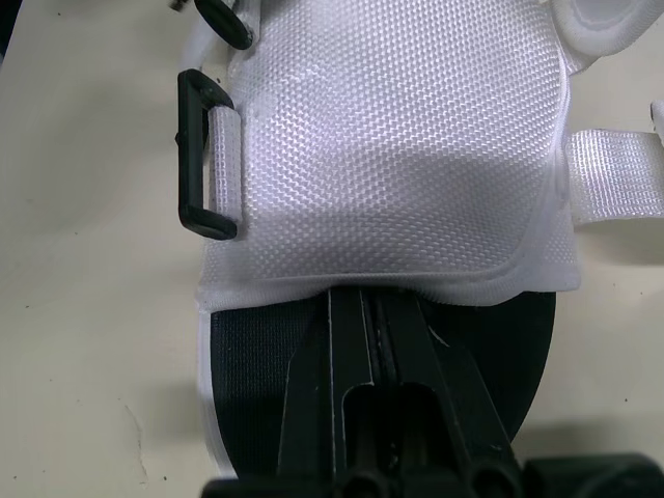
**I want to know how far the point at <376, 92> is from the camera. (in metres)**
Around 0.084 m

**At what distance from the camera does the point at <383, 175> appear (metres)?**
Around 0.081 m

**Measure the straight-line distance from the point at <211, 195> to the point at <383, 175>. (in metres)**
Around 0.034 m

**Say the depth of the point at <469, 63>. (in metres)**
Around 0.089 m

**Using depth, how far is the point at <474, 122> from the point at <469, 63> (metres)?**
Around 0.014 m

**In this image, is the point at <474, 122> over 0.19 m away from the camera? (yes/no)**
No

